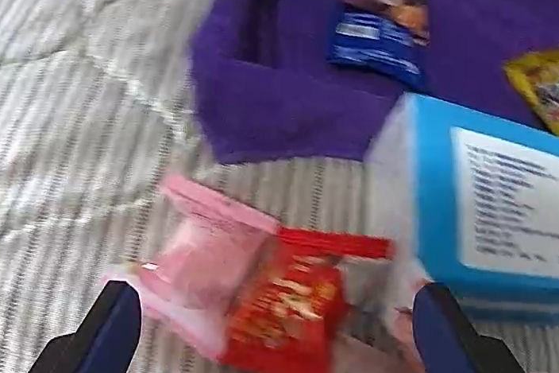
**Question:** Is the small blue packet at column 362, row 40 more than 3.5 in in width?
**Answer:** No

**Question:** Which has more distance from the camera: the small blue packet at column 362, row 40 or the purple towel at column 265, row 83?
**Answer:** The small blue packet

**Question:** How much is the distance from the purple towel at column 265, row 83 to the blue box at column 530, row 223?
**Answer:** 5.4 in

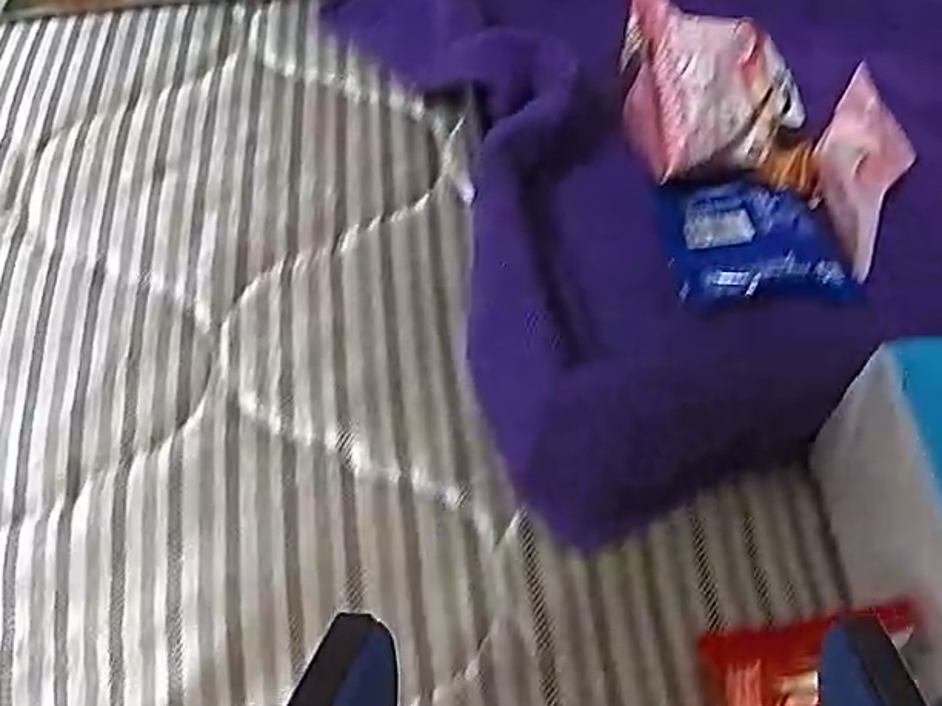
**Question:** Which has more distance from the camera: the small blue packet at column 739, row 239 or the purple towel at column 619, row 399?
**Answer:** The small blue packet

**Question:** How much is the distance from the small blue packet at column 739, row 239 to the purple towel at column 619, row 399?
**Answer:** 3.7 in

